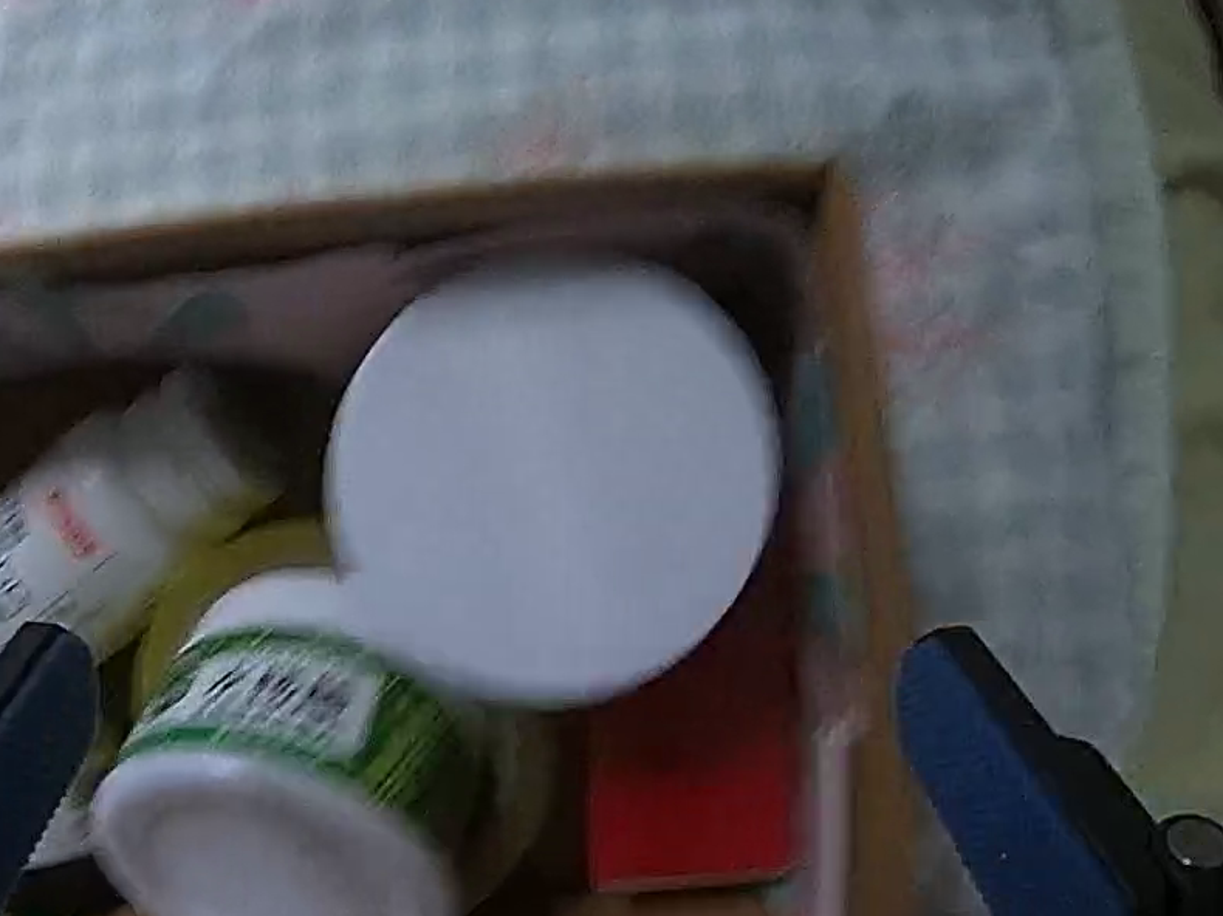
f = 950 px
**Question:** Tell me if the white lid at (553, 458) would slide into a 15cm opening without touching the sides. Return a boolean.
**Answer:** True

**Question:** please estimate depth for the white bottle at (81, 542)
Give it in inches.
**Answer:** Roughly 7.6in.

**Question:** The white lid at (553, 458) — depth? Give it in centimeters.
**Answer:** Roughly 14.0cm.

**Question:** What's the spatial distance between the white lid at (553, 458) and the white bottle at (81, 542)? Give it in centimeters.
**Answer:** Roughly 11.5cm.

